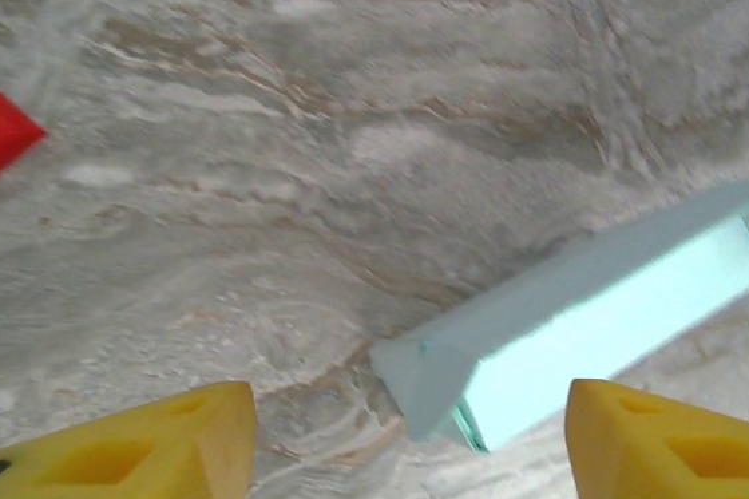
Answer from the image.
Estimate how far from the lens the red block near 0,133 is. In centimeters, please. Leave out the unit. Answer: 25.5
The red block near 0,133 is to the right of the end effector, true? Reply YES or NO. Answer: NO
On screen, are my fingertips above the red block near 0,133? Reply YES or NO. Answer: NO
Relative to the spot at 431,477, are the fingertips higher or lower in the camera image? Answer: higher
